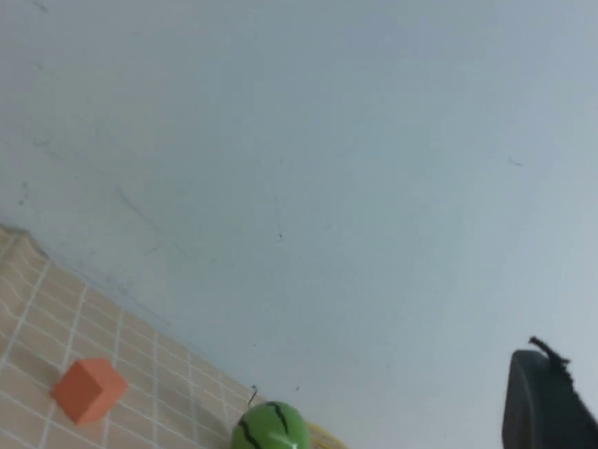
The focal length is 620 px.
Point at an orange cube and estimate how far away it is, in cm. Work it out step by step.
Position in the image: (91, 386)
Edge pixels: (69, 369), (109, 409)
Apparent size = sqrt((109 - 69)^2 + (409 - 369)^2) = 57 px
Physical size: about 4.5 cm
Depth = focal length * physical size / apparent size = 620 * 4.5 / 57 = 48.9 cm
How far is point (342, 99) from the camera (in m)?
0.743
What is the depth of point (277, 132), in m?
0.739
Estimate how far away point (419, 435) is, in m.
0.901
